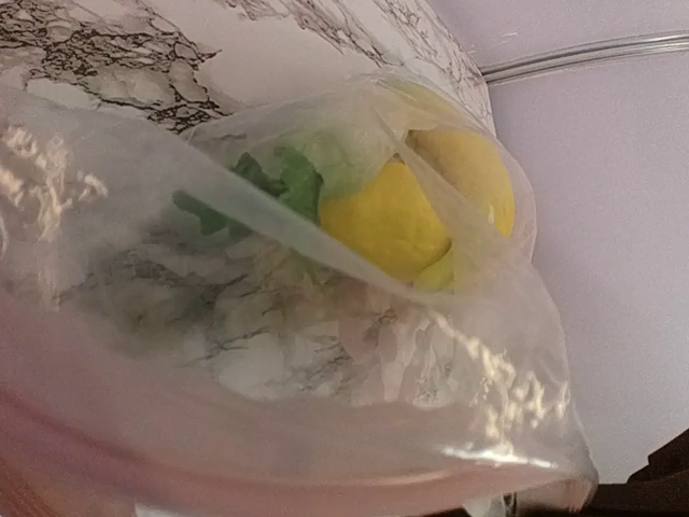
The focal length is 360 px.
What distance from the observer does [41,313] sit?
0.092 meters

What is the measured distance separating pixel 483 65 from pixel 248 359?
73.3cm

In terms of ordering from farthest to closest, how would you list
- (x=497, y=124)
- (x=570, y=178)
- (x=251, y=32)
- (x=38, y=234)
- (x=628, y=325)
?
(x=497, y=124) > (x=570, y=178) > (x=628, y=325) > (x=251, y=32) > (x=38, y=234)

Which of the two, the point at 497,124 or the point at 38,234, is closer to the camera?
the point at 38,234

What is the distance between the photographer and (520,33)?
1.724 feet

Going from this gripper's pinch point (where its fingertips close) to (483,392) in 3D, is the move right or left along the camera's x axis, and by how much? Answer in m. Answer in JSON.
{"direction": "right", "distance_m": 0.098}

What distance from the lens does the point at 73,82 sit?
10.2 cm

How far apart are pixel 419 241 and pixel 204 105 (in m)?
0.129

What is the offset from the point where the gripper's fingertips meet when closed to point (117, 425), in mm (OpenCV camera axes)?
(-88, 7, 15)

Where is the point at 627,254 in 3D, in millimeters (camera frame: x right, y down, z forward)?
(499, -21, 527)

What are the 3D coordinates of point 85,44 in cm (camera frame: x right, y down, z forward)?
(-11.0, -9.2, 10.4)

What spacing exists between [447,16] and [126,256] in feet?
1.988

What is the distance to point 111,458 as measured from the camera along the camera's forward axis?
0.335 ft

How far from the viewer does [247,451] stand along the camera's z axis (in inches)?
5.97

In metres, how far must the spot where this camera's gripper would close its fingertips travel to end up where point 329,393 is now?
0.117

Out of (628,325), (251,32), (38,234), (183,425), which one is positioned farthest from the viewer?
(628,325)

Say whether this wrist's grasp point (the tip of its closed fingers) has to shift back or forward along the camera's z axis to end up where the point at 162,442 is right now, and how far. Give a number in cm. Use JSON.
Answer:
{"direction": "forward", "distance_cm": 2.8}

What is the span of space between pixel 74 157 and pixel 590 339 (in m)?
0.736

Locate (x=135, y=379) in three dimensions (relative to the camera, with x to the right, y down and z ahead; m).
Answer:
(-0.083, 0.044, 0.118)

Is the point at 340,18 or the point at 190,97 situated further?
the point at 340,18

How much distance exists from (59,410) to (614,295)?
2.405 ft

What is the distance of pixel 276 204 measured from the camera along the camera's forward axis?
0.177 meters

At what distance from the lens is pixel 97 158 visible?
0.370 feet

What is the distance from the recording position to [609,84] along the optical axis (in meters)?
0.531

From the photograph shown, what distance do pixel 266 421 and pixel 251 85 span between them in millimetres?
177

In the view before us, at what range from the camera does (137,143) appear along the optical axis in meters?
0.127

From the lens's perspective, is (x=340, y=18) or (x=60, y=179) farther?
(x=340, y=18)
